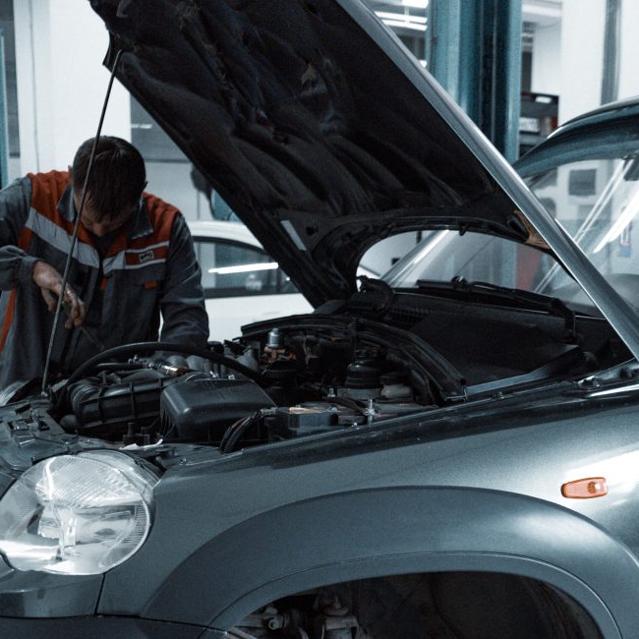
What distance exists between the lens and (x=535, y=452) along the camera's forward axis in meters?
1.81

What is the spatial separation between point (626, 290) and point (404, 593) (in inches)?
31.5

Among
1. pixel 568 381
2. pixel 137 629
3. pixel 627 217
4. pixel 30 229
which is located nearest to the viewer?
pixel 137 629

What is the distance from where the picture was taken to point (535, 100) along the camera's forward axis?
10.1 metres

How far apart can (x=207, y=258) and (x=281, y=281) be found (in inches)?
18.6

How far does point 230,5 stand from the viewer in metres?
2.35

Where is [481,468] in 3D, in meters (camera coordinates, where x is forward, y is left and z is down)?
(1.79, -0.27, 0.25)

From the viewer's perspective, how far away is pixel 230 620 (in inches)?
65.2

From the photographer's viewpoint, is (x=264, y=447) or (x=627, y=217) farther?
(x=627, y=217)

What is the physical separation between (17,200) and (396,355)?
5.77 feet

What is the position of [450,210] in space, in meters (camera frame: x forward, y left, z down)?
(2.33, -0.28, -0.23)

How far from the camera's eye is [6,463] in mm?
2014

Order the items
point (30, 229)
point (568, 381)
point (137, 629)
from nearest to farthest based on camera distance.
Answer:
1. point (137, 629)
2. point (568, 381)
3. point (30, 229)

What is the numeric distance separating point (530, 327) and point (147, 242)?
5.35 ft

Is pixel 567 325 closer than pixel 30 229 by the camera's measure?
Yes

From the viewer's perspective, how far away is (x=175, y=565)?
1.65 metres

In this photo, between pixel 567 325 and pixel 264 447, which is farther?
pixel 567 325

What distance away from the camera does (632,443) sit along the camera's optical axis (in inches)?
73.1

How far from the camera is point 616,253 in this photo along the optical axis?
2.46 m

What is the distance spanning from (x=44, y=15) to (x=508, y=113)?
25.8ft

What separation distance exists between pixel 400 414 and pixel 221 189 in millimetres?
1386

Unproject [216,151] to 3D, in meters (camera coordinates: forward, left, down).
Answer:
(3.06, 0.29, -0.47)

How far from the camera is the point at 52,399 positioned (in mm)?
2697
